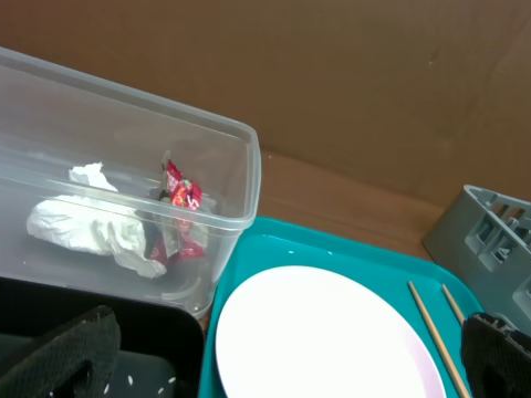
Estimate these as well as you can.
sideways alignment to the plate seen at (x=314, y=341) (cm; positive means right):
2
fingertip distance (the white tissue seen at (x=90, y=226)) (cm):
24
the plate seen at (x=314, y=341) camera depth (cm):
30
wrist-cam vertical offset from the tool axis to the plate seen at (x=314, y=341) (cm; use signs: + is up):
-16
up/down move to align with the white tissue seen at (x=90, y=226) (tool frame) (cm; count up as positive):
-7
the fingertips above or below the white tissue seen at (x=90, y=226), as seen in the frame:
below
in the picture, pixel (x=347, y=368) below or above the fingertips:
below
